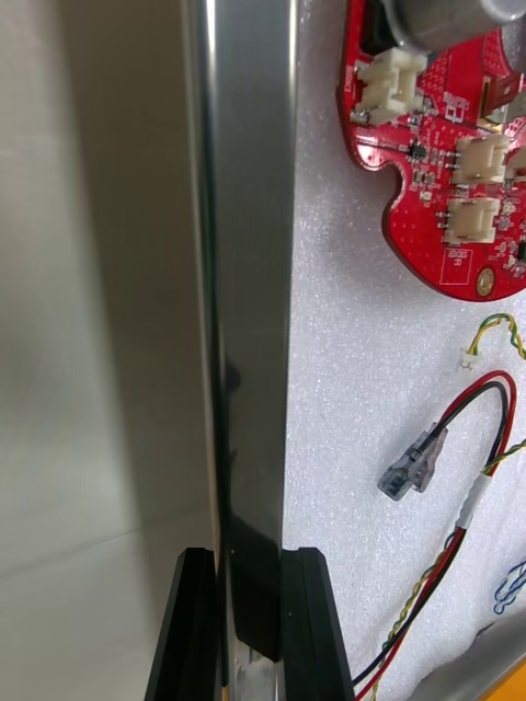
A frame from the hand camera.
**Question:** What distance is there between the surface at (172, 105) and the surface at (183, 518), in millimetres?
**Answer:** 104 millimetres

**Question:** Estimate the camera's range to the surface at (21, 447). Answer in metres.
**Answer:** 0.091 metres

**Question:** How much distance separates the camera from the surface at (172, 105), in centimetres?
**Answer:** 8.0 centimetres

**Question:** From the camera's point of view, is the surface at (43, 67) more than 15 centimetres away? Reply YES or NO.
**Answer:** NO

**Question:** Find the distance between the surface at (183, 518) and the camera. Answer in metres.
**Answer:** 0.124 metres

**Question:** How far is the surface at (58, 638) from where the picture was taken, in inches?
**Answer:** 4.6 inches

